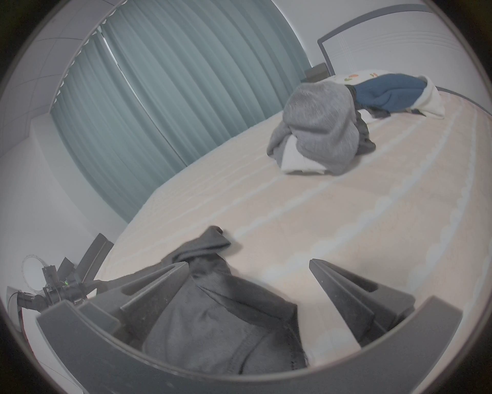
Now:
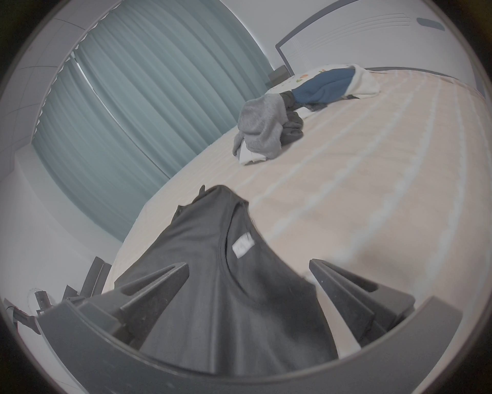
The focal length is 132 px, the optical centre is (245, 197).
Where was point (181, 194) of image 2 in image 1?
[193, 191]
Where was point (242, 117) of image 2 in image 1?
[292, 104]
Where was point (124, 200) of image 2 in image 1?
[136, 182]
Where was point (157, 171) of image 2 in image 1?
[173, 157]
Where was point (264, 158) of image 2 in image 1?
[322, 170]
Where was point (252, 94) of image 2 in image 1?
[284, 88]
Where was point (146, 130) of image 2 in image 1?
[167, 112]
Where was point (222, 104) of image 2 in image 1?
[252, 95]
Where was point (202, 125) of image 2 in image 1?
[227, 114]
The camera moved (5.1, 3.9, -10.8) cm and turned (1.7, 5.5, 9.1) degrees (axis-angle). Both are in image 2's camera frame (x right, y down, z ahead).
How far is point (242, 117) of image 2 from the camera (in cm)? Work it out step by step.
Match in image 1: (292, 104)
Lens distortion: too large to triangulate
Estimated depth ≈ 33.9 cm
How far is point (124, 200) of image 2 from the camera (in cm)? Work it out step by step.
Match in image 1: (136, 182)
Lens distortion: too large to triangulate
Estimated depth ≈ 140.9 cm
